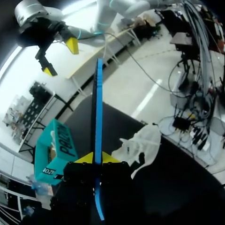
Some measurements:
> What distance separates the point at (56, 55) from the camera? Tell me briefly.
Close to 2.19m.
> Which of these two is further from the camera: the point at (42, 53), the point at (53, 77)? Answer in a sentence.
The point at (53, 77), it's more distant.
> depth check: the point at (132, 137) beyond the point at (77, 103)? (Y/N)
N.
